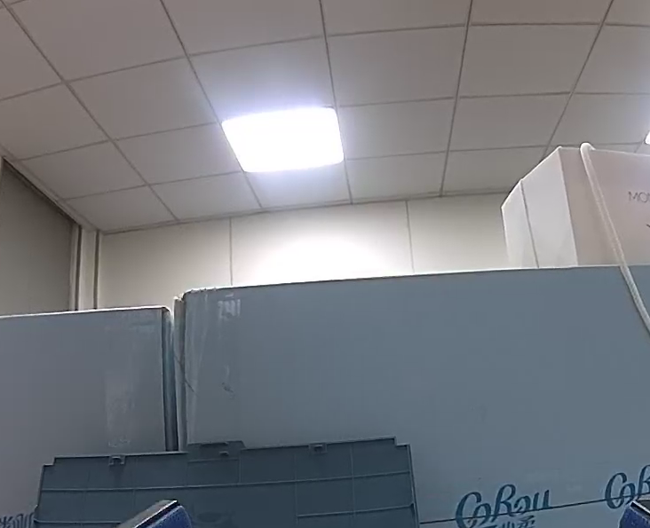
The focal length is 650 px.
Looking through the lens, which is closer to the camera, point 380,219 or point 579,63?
point 579,63

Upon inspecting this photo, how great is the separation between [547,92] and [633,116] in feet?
2.040

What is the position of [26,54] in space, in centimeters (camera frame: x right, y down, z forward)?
(-130.8, -93.5, 259.1)

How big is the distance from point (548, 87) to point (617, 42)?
0.474 m

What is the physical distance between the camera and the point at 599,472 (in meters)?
0.333

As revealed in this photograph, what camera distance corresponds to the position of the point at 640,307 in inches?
14.29

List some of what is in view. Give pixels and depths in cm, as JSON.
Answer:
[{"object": "blue cartons", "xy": [515, 398], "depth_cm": 34.8}, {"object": "white paper bag", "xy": [630, 230], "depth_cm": 40.2}]

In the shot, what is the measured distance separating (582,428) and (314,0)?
95.26 inches

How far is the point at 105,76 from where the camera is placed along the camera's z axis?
111.73 inches

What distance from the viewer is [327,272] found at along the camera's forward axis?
4239 mm

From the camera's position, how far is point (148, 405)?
37.3 cm

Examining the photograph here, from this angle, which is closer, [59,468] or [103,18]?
[59,468]

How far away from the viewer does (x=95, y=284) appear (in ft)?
14.422

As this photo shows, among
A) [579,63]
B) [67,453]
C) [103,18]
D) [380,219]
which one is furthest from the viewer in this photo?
[380,219]

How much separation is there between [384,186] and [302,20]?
5.607 ft

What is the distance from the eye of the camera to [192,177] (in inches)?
152.69

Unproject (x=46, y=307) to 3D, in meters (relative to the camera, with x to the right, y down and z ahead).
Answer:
(-1.706, 0.224, 3.806)

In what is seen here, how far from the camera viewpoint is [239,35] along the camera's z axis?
2666mm
